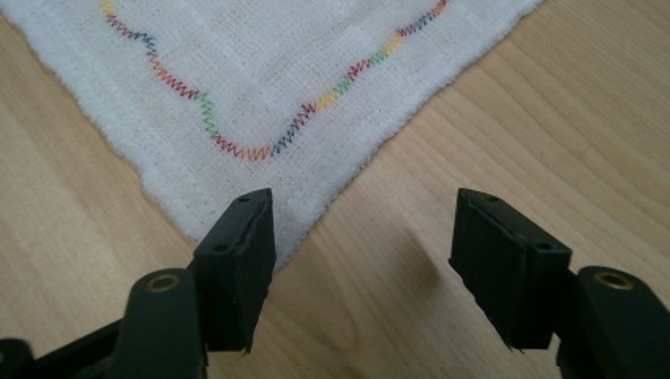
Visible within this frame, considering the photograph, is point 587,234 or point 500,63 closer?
point 587,234

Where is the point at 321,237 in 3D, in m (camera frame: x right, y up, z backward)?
(-0.004, -0.016, -0.114)

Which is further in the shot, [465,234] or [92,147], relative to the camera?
[92,147]

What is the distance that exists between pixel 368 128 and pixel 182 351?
100mm

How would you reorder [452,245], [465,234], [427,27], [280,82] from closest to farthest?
1. [465,234]
2. [452,245]
3. [280,82]
4. [427,27]

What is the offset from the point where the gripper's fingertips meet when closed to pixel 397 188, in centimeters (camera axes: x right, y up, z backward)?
(1.4, 0.7, -1.2)

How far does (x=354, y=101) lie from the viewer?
13.4 cm

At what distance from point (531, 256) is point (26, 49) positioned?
0.173 m

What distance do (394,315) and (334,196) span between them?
0.043 m

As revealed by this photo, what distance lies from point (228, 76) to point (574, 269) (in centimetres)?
14.6

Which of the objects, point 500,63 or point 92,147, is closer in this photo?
point 92,147

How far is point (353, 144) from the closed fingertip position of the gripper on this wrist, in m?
0.028

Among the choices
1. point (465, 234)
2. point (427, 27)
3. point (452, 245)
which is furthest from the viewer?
point (427, 27)

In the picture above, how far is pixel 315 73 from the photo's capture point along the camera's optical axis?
0.450ft

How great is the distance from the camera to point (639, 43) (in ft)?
0.552

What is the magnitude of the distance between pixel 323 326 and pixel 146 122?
0.092m

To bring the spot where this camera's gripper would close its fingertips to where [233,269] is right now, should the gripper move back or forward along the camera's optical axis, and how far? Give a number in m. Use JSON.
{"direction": "back", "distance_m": 0.048}

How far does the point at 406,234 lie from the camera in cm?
11.8

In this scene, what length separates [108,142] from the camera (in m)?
0.116

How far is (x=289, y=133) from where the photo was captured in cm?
12.6

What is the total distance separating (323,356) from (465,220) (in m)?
0.057

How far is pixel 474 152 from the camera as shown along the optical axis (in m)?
0.134

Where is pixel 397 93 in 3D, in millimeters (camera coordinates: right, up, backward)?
(25, 38, -139)

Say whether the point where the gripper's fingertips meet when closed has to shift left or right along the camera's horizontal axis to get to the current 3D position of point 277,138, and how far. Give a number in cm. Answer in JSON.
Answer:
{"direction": "left", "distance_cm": 3.0}

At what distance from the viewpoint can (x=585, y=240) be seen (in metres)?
0.126

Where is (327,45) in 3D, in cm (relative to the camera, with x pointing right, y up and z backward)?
(-0.3, 6.0, -14.3)

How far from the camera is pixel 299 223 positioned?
115 millimetres
